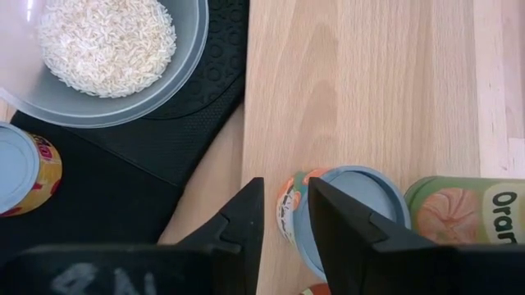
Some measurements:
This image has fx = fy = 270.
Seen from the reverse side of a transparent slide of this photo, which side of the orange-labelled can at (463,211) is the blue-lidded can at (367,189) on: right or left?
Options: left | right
right
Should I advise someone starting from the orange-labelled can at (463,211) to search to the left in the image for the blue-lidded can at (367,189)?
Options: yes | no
yes
